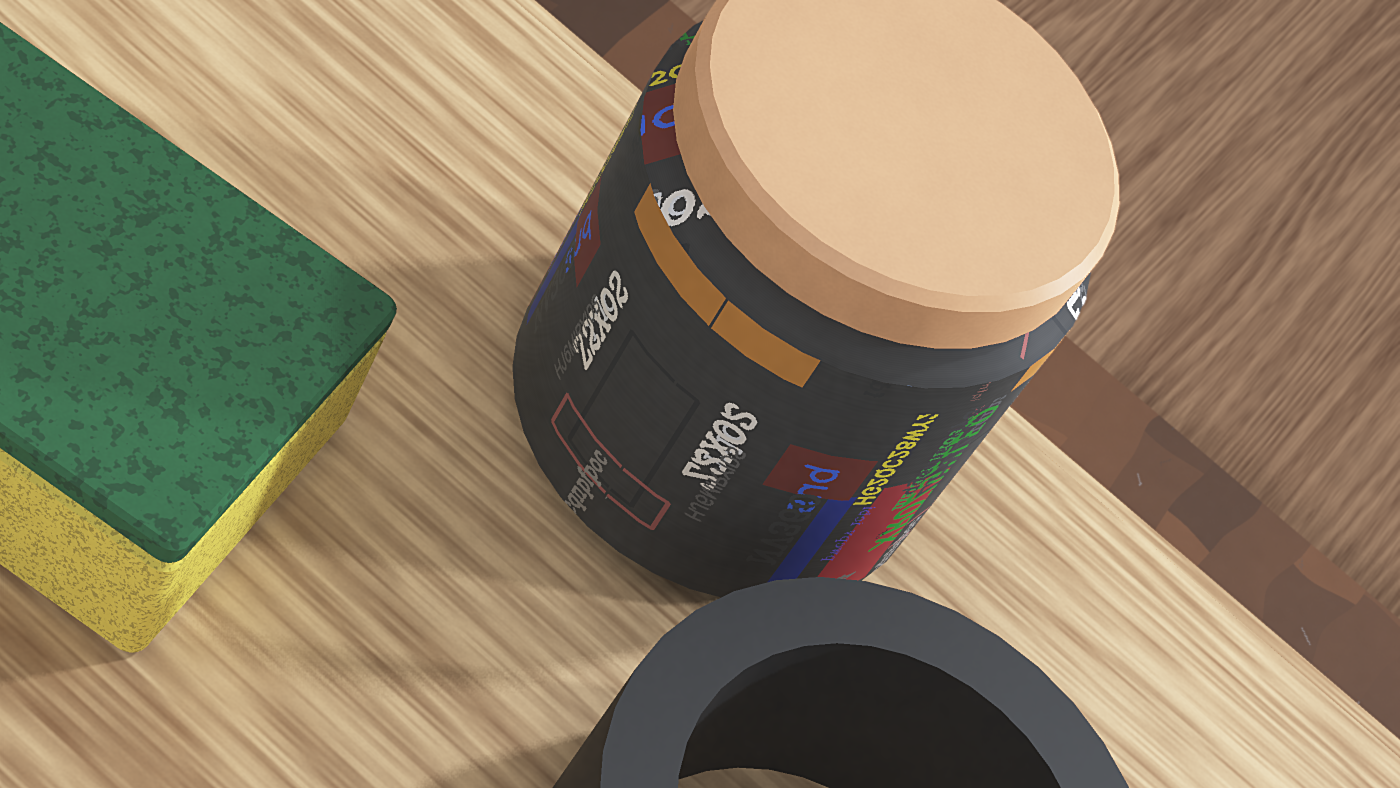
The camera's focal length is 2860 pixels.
Compute the depth of the jar at [811, 283] in camera coordinates. Around 487 millimeters.
Report the depth value at the spot at pixel [934, 642]. Around 512 millimeters.
Where along the depth axis is the spot at pixel [93, 314], counting from the camera? Around 499 millimeters.
Which of the spot at pixel [705, 0] and the spot at pixel [1069, 346] is at the greater distance from the camera? The spot at pixel [705, 0].
Need depth of the spot at pixel [47, 640] from the camera. Around 503 millimeters.
please estimate depth for the spot at pixel [1313, 378] Around 2580 millimeters.
